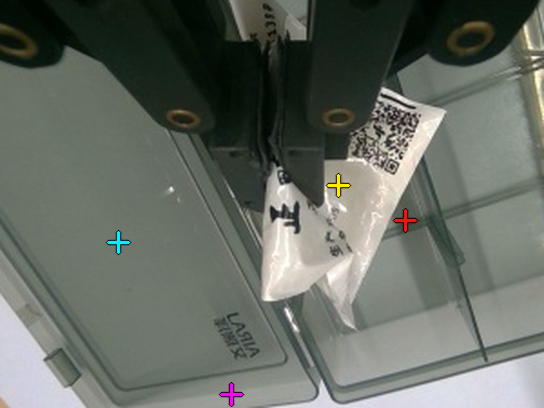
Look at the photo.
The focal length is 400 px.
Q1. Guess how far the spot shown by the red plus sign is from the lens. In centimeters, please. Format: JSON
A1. {"estimate_cm": 17.2}

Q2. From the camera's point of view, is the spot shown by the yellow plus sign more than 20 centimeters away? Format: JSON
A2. {"estimate": false}

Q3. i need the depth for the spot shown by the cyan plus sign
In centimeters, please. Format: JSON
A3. {"estimate_cm": 20.1}

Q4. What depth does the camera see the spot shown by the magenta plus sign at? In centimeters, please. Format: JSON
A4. {"estimate_cm": 22.4}

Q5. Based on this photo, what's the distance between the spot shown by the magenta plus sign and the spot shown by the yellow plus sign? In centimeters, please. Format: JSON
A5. {"estimate_cm": 17.1}

